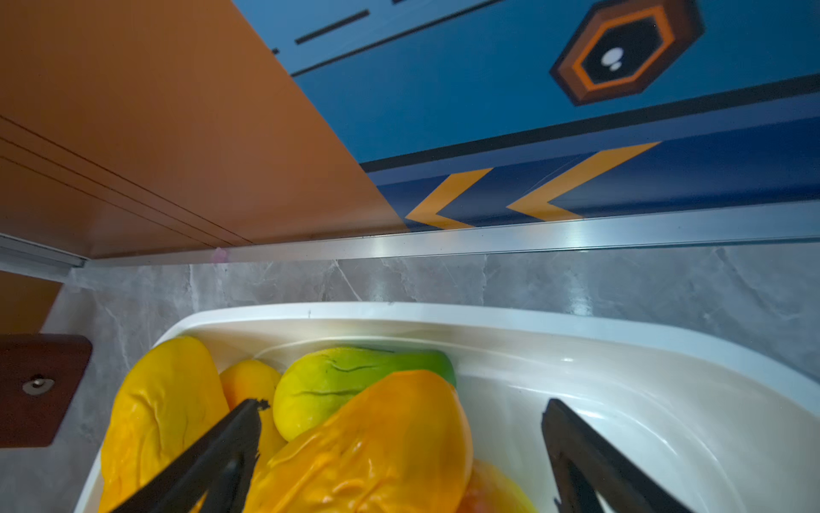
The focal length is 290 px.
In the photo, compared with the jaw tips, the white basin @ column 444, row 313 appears higher.
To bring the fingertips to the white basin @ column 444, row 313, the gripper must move 1.9 cm right, 0.4 cm up and 4.5 cm forward.
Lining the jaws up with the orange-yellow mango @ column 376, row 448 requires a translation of 1.0 cm left and 2.2 cm down.
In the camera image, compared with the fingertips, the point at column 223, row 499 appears lower.
